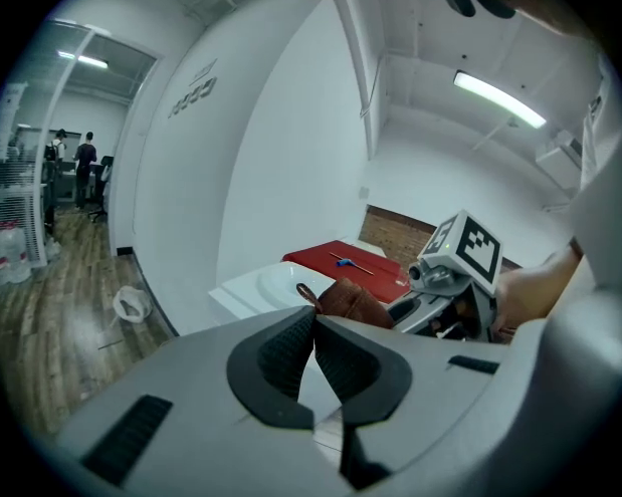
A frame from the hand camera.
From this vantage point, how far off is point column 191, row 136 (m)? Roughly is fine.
0.43 m.
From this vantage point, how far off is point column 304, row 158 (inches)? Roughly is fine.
Looks like 25 in.
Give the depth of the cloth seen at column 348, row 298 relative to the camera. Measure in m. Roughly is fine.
Close to 0.15 m.
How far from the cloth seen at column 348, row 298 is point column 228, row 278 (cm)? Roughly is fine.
Close to 46 cm.
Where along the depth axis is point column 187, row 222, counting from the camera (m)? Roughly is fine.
It's roughly 0.47 m from the lens.
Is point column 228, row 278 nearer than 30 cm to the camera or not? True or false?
false
